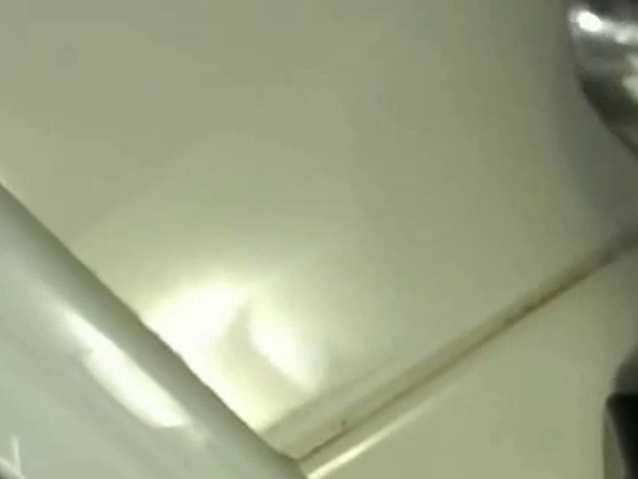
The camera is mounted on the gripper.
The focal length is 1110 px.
For this image, determine the depth of the spot at pixel (261,31). Round it. Say it as you would aloud. fifteen centimetres
In this picture, how far from the camera is the spot at pixel (365,117)? Round it. Say it as you would aloud. fifteen centimetres
Depth to the spot at pixel (199,21), please. Round it. Say it as you would aloud. fifteen centimetres
Distance, the spot at pixel (344,329) to the spot at pixel (520,50)? Round it. Say it as you would aloud. five centimetres
What is the direct line distance between the spot at pixel (97,188) and the spot at pixel (365,117)? Round it. Say it as you would aloud. four centimetres
Give me the range from the camera to the spot at pixel (97,188). Round it. Say it as you would aloud. seventeen centimetres
